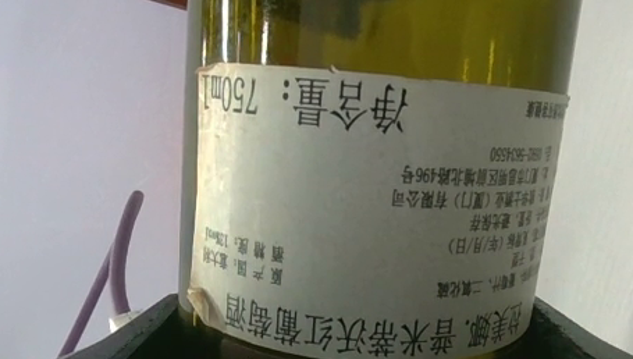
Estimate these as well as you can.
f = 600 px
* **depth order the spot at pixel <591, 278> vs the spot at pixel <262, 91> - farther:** spot at pixel <591, 278>
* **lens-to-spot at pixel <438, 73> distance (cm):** 8.5
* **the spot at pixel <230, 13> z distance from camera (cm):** 9.2
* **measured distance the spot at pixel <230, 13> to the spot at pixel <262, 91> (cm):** 1.3
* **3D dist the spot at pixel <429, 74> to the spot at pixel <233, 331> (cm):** 4.9
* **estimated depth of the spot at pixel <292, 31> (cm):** 8.7
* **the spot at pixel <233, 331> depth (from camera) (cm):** 9.4
